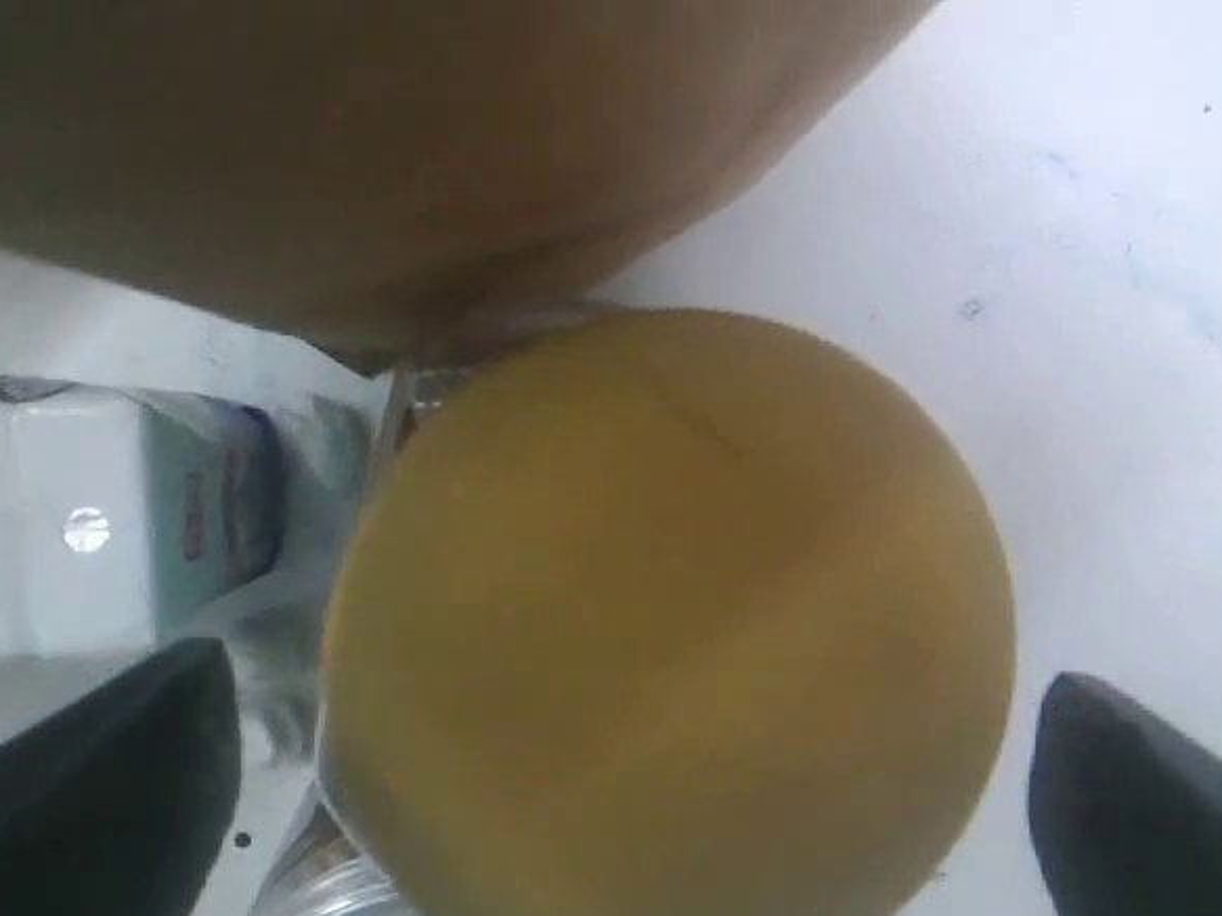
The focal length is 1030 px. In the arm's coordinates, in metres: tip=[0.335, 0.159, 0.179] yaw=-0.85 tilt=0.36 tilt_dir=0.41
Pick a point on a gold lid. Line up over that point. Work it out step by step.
Gold lid: at (671, 546)
Where the gripper would land: (632, 711)
Gap right in the image ≈ 0.004 m
Gap up in the image ≈ 0.020 m
Image right, in the arm's axes = (cos(yaw), sin(yaw)) = (cos(-0.85), sin(-0.85)) = (0.660, -0.751)
Image up, in the arm's axes = (-sin(yaw), cos(yaw)) = (0.751, 0.660)
Move = gap right · image right + gap up · image up = 0.004 · (0.660, -0.751) + 0.020 · (0.751, 0.660) = (0.018, 0.010) m
Target = tip + move = (0.335, 0.159) + (0.018, 0.010) = (0.353, 0.169) m
Length of the move = √(0.018² + 0.010²) = 0.021 m
Lined up before the move (within 0.02 m)? 0.021 ≥ 0.02, so no
